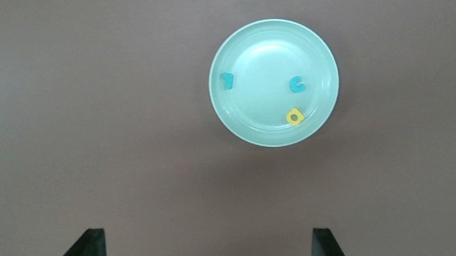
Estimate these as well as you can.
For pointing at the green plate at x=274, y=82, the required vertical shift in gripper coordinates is up.
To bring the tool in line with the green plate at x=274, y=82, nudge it right.
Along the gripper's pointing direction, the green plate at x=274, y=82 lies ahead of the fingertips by 0.40 meters.
